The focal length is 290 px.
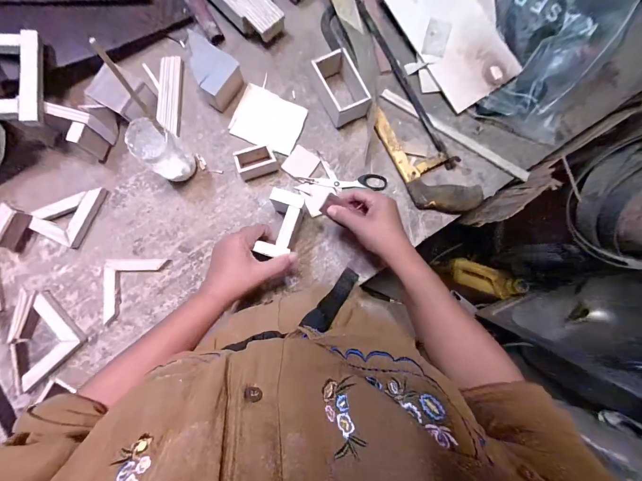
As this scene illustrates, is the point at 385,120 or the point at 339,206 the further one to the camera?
the point at 385,120

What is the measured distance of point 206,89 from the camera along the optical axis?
0.46m

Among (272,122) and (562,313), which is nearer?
(272,122)

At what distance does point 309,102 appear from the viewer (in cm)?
51.1

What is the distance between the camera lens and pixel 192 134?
1.659 ft

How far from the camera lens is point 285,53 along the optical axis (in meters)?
0.52

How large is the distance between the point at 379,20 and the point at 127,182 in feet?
1.75

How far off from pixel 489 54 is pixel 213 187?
1.772ft

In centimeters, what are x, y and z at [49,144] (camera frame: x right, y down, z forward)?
(-45.5, -16.1, 48.2)

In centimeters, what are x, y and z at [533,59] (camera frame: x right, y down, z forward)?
(36.7, -31.4, 49.9)

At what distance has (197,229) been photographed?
0.49 m

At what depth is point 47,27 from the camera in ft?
1.51

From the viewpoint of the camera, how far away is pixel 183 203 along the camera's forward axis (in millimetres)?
493

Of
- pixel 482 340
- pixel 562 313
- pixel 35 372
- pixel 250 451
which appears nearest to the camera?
pixel 250 451

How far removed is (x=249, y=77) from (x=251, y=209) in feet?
0.78

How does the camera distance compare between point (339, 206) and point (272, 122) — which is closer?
point (339, 206)

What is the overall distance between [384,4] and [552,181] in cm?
42.8

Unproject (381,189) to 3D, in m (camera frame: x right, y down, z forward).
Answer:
(0.106, -0.090, 0.505)

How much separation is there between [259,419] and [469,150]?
0.53 m

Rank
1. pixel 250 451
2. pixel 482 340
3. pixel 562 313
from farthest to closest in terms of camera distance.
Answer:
1. pixel 562 313
2. pixel 482 340
3. pixel 250 451

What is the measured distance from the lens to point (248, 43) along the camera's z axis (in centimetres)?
51.9

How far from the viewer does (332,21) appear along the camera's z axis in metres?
0.53

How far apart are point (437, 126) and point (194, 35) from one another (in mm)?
441
